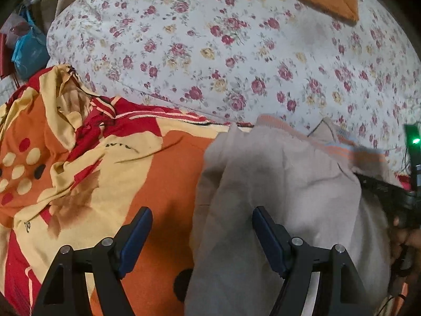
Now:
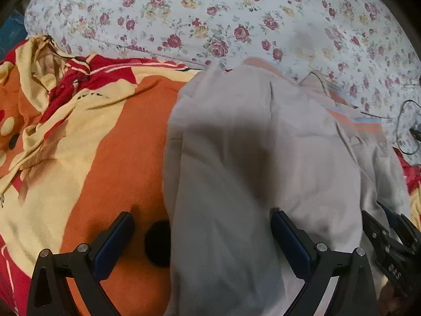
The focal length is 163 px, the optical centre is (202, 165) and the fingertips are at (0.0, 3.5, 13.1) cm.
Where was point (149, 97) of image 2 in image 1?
[175, 153]
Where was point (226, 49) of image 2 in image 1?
[244, 103]
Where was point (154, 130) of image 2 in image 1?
[182, 190]
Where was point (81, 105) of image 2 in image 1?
[111, 155]
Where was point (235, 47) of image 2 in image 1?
[252, 100]
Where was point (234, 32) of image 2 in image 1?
[251, 85]
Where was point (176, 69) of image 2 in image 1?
[198, 122]
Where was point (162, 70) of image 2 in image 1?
[185, 125]
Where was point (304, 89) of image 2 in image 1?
[315, 140]
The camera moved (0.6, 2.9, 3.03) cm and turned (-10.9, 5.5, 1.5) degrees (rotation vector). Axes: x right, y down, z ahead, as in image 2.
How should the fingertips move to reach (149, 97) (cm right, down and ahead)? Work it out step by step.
In image 1: (175, 153)
Lens distortion: too large to triangulate
Estimated depth ≈ 18.4 cm
Right of the camera ≈ -6.7 cm
Down from the camera ≈ -8.6 cm
From the fingertips = (right, down, depth) − fingertips = (-6.7, -8.6, 18.4) − (0.0, 3.5, 13.1) = (-6.7, -12.1, 5.3) cm
If I closed now, would that point be between the fingertips? no
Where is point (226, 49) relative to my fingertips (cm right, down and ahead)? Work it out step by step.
In image 1: (244, 103)
Lens distortion: too large to triangulate
Estimated depth ≈ 21.2 cm
Right of the camera ≈ 3.9 cm
Down from the camera ≈ -18.8 cm
From the fingertips = (right, down, depth) − fingertips = (3.9, -18.8, 21.2) − (0.0, 3.5, 13.1) = (3.9, -22.3, 8.1) cm
If I closed now, would that point be between the fingertips? no
